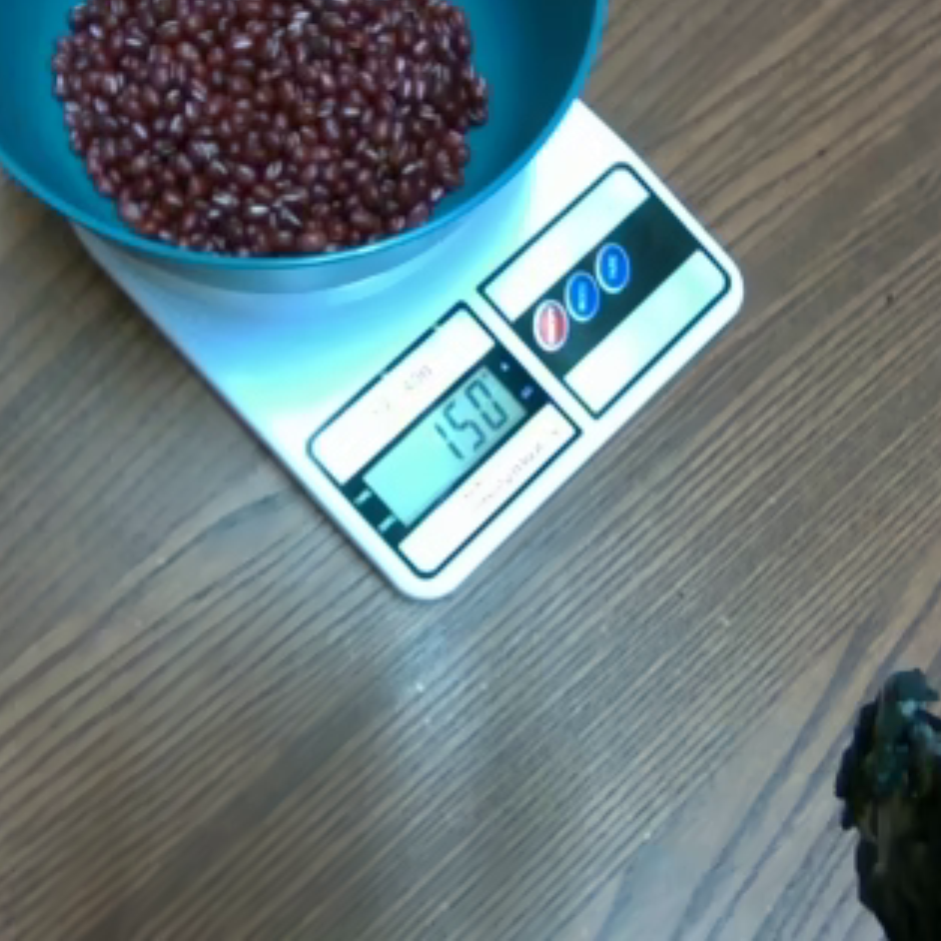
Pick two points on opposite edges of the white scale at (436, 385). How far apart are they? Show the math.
Physical size ≈ 15.0 cm
Opposite edges: (253, 428), (594, 117)
Apparent size = √((594 - 253)² + (428 - 117)²) = 462 px
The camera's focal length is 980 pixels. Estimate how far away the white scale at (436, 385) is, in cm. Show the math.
Distance = focal length × physical size / apparent size = 980 × 15.0 / 462 = 31.8 cm
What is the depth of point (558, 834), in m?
0.286
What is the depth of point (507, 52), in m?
0.289
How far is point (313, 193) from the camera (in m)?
0.273
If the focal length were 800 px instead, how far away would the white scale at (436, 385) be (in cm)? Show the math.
Distance = focal length × physical size / apparent size = 800 × 15.0 / 462 = 26.0 cm
